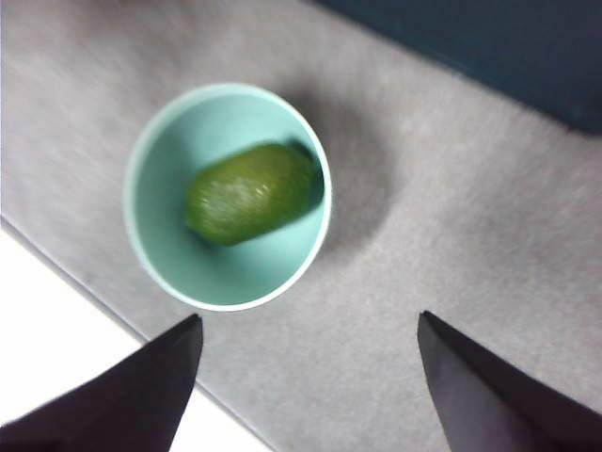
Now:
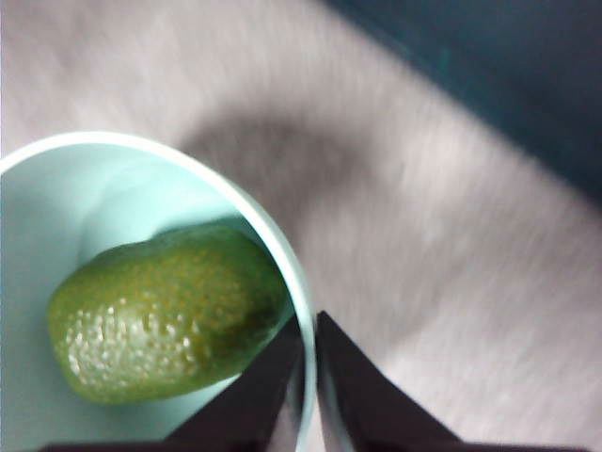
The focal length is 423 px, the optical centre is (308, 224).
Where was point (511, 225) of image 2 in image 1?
[449, 112]
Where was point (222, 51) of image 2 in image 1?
[270, 42]
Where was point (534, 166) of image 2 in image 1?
[456, 75]
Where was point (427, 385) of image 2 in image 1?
[413, 222]
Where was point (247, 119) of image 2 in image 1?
[287, 77]
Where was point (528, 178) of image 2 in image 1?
[454, 83]
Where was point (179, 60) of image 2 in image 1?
[245, 51]
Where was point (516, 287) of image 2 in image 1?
[458, 148]
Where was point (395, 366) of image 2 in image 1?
[391, 214]
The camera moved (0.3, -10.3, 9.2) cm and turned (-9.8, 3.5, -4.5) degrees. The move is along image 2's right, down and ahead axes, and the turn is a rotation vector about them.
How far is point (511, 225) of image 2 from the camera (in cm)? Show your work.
In image 1: (449, 112)
Lens distortion: small
Without the rotation = (449, 112) rotated by (9.8, -3.5, 4.5) degrees = (440, 44)
Disparity in y = 44 - 225 = -181 px
Pixels from centre = 44 - 224 = -180 px
Depth = (focal length * move down - pixels from centre * move ahead) / disparity = (423 * (-10.3) - (-180) * 9.2) / (-181) = (-4356.9 - (-1656)) / (-181) = -2700.9 / (-181) = 14.9 cm
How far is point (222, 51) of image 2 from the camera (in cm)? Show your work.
In image 1: (270, 42)
Lens distortion: small
Without the rotation = (270, 42) rotated by (9.8, -3.5, 4.5) degrees = (258, -57)
Disparity in y = -57 - 51 = -108 px
Pixels from centre = -57 - 224 = -281 px
Depth = (focal length * move down - pixels from centre * move ahead) / disparity = (423 * (-10.3) - (-281) * 9.2) / (-108) = (-4356.9 - (-2585.2)) / (-108) = -1771.7 / (-108) = 16.4 cm
